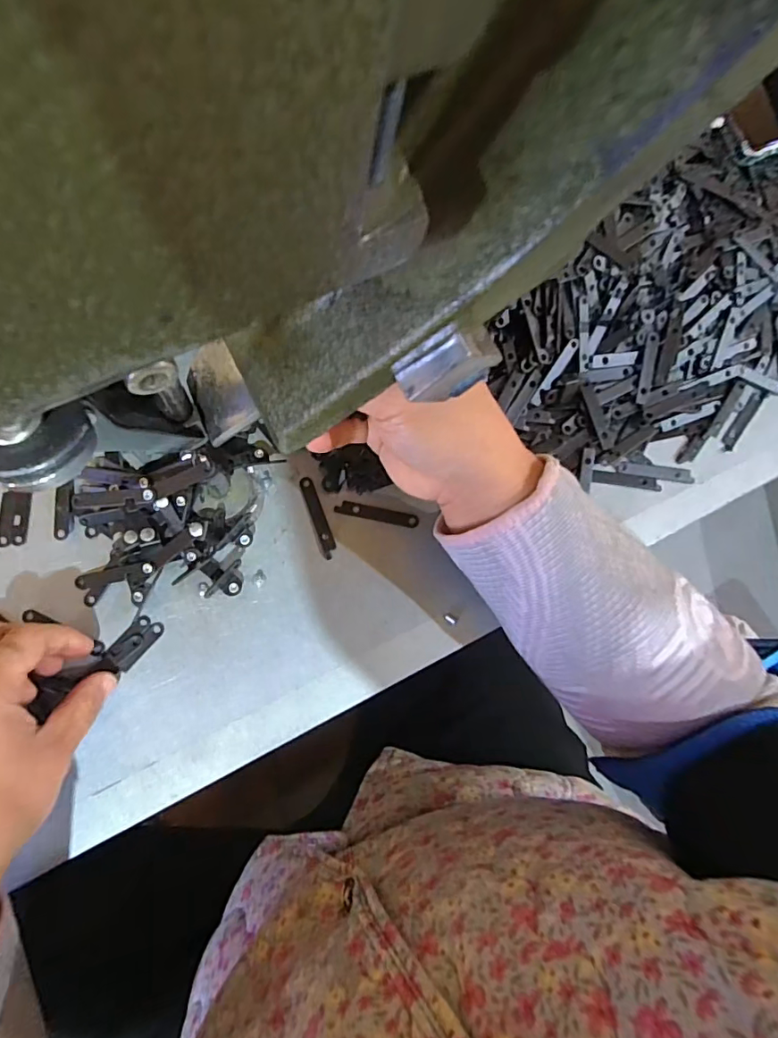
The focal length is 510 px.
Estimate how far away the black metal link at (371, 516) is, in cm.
32.6
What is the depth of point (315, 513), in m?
0.320
